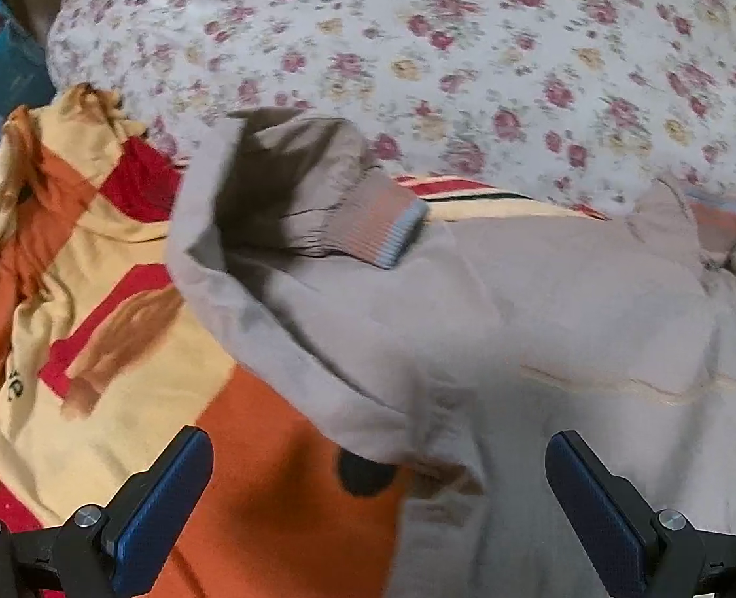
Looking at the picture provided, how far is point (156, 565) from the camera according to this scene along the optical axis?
0.218 ft

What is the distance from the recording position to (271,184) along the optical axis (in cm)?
26.1

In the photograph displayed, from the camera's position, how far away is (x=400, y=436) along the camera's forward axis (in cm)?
14.1

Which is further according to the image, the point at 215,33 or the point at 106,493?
the point at 215,33

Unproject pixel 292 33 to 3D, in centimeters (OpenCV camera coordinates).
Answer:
(-8.2, -28.4, 35.8)

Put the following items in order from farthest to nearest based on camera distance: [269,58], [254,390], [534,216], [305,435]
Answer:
[269,58] → [534,216] → [254,390] → [305,435]

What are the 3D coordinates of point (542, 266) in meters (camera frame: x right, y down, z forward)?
(0.111, -0.022, 0.241)

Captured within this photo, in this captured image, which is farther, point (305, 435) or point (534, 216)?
point (534, 216)

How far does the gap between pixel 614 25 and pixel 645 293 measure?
0.869 ft

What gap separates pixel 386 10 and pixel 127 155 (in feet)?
1.011

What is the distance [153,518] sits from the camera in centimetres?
7.0

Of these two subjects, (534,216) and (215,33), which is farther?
(215,33)

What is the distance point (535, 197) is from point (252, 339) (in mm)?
282

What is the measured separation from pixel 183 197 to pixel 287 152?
0.096 meters

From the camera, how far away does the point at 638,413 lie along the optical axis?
152mm

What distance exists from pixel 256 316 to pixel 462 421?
0.295 ft

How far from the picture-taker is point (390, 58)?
1.086ft

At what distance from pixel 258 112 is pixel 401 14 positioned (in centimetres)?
20.7

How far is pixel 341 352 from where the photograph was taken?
7.10 inches

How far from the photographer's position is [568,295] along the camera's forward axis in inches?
8.74

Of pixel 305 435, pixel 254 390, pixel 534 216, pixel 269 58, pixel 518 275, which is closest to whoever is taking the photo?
pixel 305 435

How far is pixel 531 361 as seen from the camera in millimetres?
179

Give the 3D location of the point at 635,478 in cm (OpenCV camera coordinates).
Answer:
(11.0, 7.2, 12.7)
